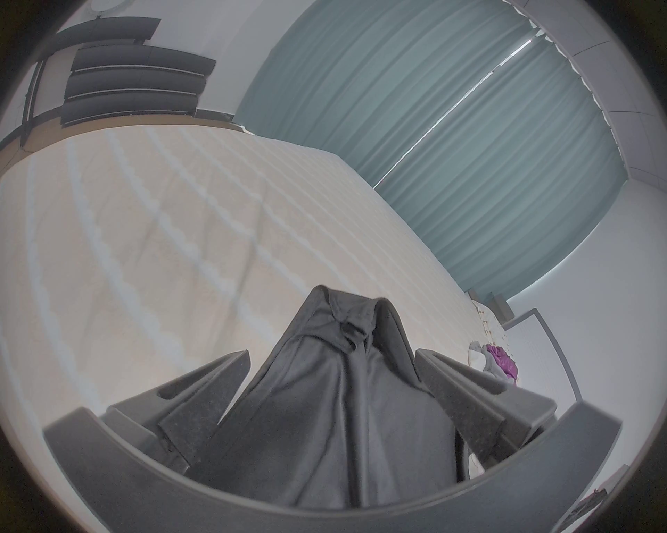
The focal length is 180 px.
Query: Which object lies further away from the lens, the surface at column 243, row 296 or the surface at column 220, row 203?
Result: the surface at column 220, row 203
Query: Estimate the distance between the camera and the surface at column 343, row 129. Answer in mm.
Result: ~1240 mm
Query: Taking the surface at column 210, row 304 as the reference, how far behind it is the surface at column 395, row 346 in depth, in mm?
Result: ~77 mm
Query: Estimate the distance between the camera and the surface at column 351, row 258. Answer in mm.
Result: ~358 mm
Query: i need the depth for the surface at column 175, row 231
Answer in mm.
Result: ~155 mm
